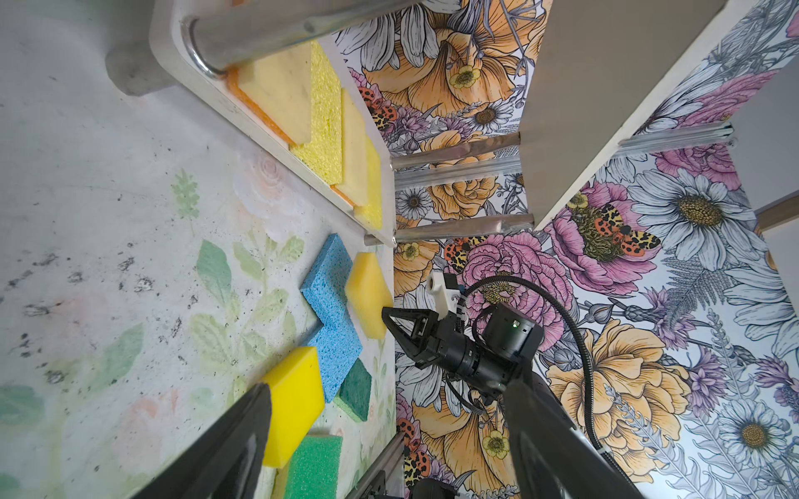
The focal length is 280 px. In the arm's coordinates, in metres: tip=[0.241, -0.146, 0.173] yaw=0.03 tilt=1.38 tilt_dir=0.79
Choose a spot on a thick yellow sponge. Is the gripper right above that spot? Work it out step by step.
Thick yellow sponge: pixel (292, 380)
Where the gripper would land: (57, 377)
Error right in the picture ≈ 0.163 m
Error up in the picture ≈ -0.026 m
Picture right, in the arm's axes = (cos(yaw), sin(yaw)) = (cos(0.03), sin(0.03)) = (1.000, 0.030)
Picture up, in the arm's axes = (-sin(yaw), cos(yaw)) = (-0.030, 1.000)
Move = error right · picture right + error up · picture up = 0.163 · (1.000, 0.030) + (-0.026) · (-0.030, 1.000) = (0.164, -0.021) m
Target = tip + move = (0.241, -0.146) + (0.164, -0.021) = (0.405, -0.167) m
Distance to move = √(0.164² + (-0.021)²) = 0.165 m
Lined up (within 0.02 m)? 0.165 ≥ 0.02, so no
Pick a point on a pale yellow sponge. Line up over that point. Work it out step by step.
Pale yellow sponge: pixel (320, 153)
Where the gripper would land: (57, 377)
Error right in the picture ≈ 0.104 m
Error up in the picture ≈ 0.168 m
Picture right, in the arm's axes = (cos(yaw), sin(yaw)) = (cos(0.03), sin(0.03)) = (1.000, 0.030)
Picture up, in the arm's axes = (-sin(yaw), cos(yaw)) = (-0.030, 1.000)
Move = error right · picture right + error up · picture up = 0.104 · (1.000, 0.030) + 0.168 · (-0.030, 1.000) = (0.099, 0.171) m
Target = tip + move = (0.241, -0.146) + (0.099, 0.171) = (0.340, 0.025) m
Distance to move = √(0.099² + 0.171²) = 0.198 m
Lined up before the move (within 0.02 m)? 0.198 ≥ 0.02, so no
